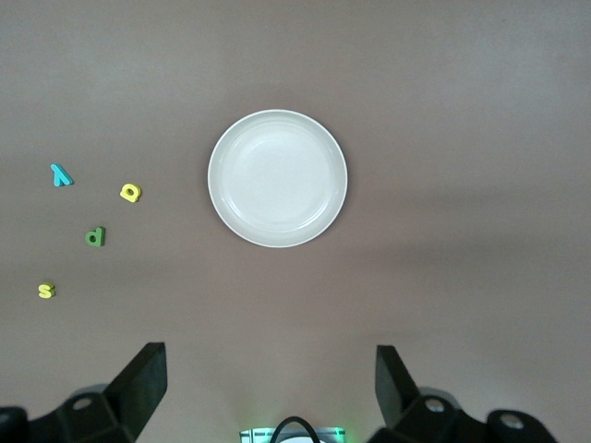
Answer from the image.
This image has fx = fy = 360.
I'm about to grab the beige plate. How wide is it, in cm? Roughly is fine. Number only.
20
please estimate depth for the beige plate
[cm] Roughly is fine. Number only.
53
